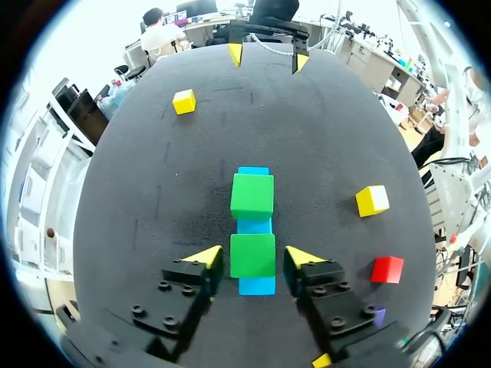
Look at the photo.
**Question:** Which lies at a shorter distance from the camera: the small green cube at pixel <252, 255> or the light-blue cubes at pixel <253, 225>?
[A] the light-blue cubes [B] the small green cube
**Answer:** [B] the small green cube

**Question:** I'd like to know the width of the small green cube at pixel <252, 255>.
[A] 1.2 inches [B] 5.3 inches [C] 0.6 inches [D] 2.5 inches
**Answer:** [A] 1.2 inches

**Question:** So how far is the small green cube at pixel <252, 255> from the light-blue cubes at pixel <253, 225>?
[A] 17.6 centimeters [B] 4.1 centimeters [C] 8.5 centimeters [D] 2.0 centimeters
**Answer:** [B] 4.1 centimeters

